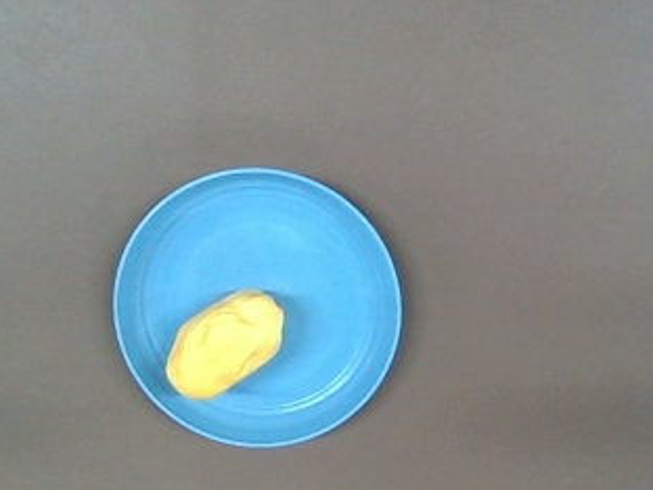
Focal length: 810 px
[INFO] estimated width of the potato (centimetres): 5
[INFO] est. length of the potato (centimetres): 9
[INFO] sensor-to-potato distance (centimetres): 53
